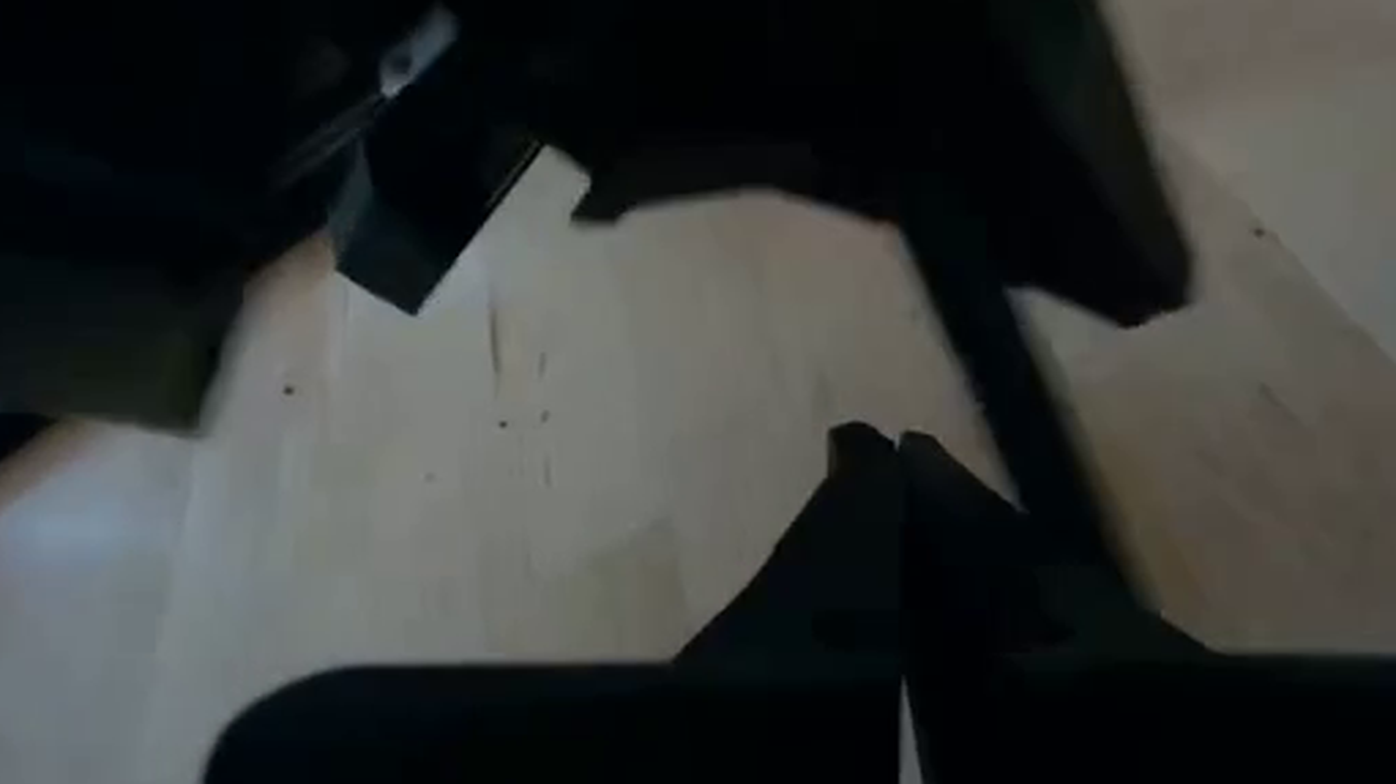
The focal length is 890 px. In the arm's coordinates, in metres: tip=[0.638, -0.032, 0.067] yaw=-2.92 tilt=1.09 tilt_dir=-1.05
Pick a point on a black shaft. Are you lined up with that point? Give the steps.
Black shaft: at (1012, 381)
Where the gripper would land if it went straight down: (1034, 605)
Offset right in the image ≈ 0.017 m (measured in the arm's xy plane; from this camera angle, the point appears left of the landing spot)
Offset up in the image ≈ 0.007 m
Image right, in the arm's axes = (cos(yaw), sin(yaw)) = (cos(-2.92), sin(-2.92)) = (-0.976, -0.220)
Image up, in the arm's axes = (-sin(yaw), cos(yaw)) = (0.220, -0.976)
Move = offset right × image right + offset up × image up = 0.017 × (-0.976, -0.220) + 0.007 × (0.220, -0.976) = (-0.015, -0.011) m
Goal = tip + move = (0.638, -0.032) + (-0.015, -0.011) = (0.623, -0.043) m
Length of the move = √((-0.015)² + (-0.011)²) = 0.019 m
Lined up (within 0.02 m)? 0.019 < 0.02, so yes
